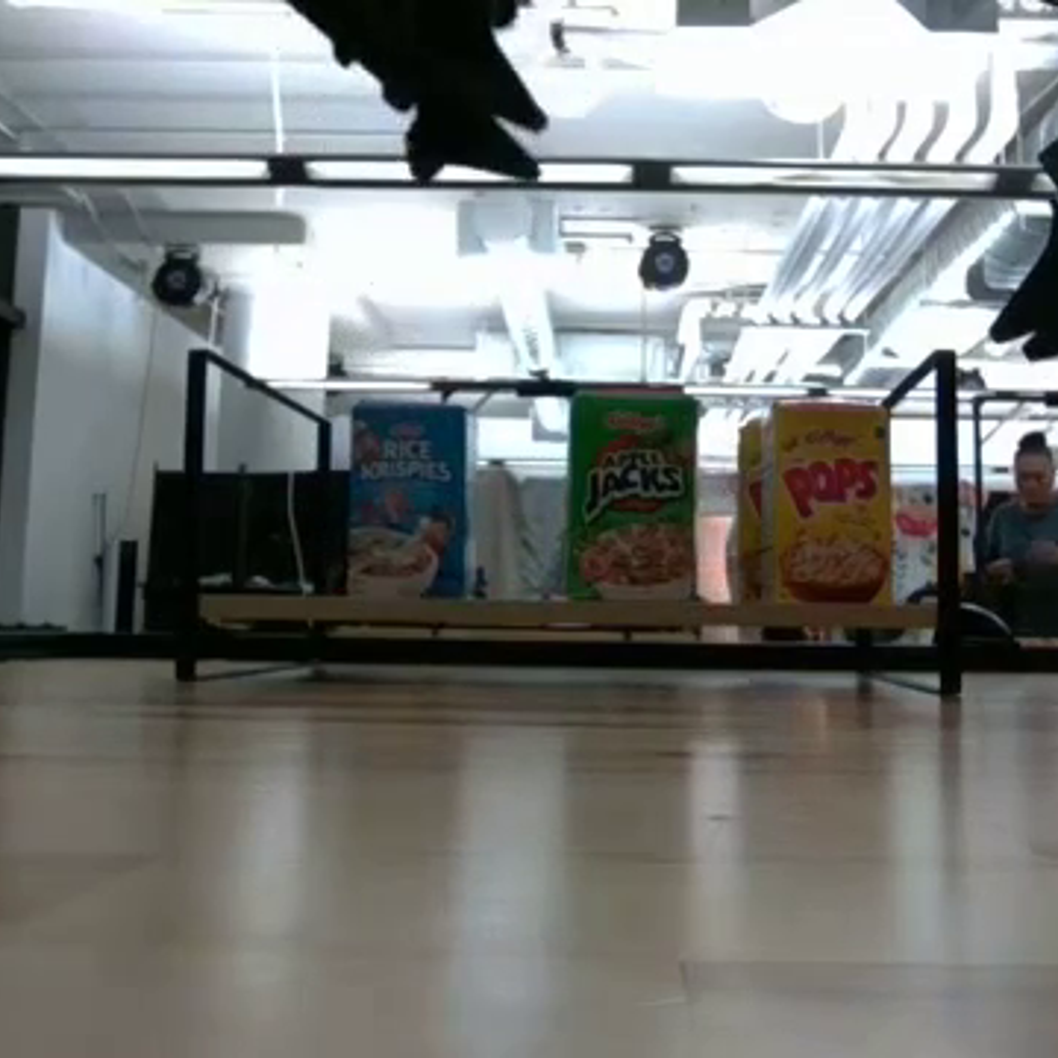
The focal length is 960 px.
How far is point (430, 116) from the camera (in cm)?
61.4
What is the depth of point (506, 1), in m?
0.602
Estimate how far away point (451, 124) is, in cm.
61.0
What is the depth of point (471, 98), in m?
0.544
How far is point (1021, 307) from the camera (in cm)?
51.8
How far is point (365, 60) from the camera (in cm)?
57.6
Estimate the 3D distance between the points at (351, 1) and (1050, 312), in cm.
43.3
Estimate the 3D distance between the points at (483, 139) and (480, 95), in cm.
6.5
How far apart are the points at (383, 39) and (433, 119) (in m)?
0.064
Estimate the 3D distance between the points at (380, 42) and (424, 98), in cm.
4.7
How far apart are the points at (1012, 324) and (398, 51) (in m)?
0.383
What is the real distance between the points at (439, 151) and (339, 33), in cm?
8.5
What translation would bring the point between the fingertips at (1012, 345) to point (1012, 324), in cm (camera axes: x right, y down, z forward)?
-1.1, -0.6, -2.7
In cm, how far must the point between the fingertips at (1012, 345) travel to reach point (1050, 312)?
4.9
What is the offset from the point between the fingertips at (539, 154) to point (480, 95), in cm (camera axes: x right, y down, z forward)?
-3.1, -1.9, -3.6
